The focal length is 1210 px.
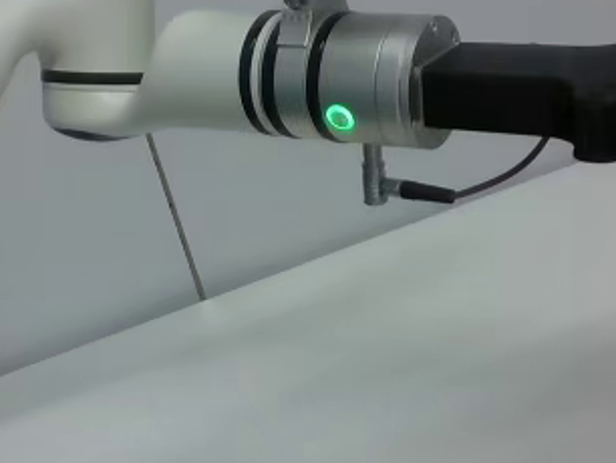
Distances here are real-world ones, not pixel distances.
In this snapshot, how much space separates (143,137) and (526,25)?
0.311 m

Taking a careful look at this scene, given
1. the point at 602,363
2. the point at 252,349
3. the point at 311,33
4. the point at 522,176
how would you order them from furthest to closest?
1. the point at 522,176
2. the point at 252,349
3. the point at 602,363
4. the point at 311,33

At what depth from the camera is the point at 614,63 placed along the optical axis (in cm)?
50.1

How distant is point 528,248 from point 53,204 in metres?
0.344

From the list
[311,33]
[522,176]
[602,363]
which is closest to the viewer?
[311,33]

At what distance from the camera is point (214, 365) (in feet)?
2.682

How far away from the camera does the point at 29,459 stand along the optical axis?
0.760 meters

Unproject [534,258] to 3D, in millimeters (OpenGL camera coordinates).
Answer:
(155, -19, -844)

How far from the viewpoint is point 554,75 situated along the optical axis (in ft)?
1.647

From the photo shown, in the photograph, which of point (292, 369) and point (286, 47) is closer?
point (286, 47)

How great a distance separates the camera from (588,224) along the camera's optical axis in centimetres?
87.6

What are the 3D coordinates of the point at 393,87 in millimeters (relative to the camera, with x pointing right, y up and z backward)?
(37, 63, -533)

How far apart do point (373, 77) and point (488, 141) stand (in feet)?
1.514

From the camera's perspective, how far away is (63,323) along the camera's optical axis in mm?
916

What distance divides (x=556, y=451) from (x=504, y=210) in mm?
359

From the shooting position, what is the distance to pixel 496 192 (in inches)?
38.98

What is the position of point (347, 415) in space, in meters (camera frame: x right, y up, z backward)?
(0.023, -0.106, -0.702)

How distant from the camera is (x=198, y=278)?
0.945 metres

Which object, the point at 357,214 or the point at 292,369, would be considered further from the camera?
the point at 357,214

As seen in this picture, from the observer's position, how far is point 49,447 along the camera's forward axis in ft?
2.519

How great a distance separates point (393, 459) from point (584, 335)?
0.151m

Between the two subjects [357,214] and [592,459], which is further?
[357,214]

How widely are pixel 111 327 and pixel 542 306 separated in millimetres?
339
